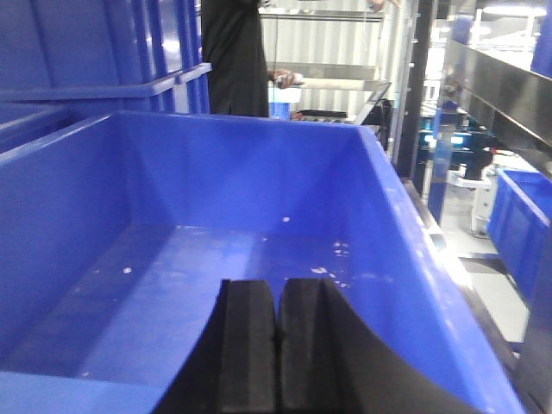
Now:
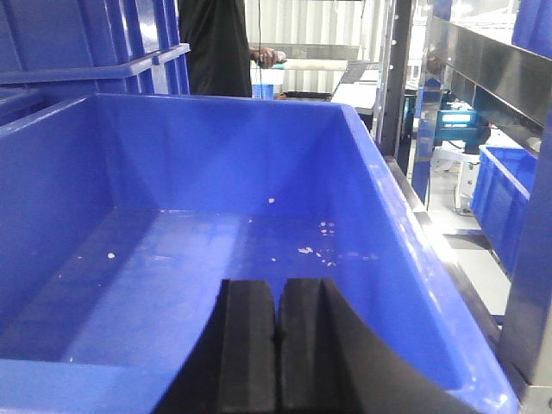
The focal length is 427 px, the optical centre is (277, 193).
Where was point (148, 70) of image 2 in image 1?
[171, 89]
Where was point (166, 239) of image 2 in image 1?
[182, 255]
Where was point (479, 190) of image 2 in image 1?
[496, 213]
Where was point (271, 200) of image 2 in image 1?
[286, 219]
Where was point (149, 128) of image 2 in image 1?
[169, 145]
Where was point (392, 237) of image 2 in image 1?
[408, 261]
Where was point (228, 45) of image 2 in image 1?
[247, 65]
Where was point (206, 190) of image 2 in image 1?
[222, 207]
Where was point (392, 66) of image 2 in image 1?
[409, 89]
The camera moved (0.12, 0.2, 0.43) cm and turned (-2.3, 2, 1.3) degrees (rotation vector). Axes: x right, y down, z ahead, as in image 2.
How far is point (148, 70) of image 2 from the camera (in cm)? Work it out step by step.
Same point in image 1: (171, 89)
Lens distortion: small
Corrected for the turn = (171, 89) rotated by (2.3, -2, -1.3) degrees = (151, 72)
Shift in x = 151 - 148 = 3 px, too small to triangulate
Depth ≈ 66.2 cm
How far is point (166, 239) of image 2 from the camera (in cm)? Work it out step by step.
Same point in image 1: (182, 255)
Lens distortion: small
Corrected for the turn = (182, 255) rotated by (2.3, -2, -1.3) degrees = (168, 240)
Shift in x = 168 - 166 = 2 px, too small to triangulate
Depth ≈ 55.0 cm
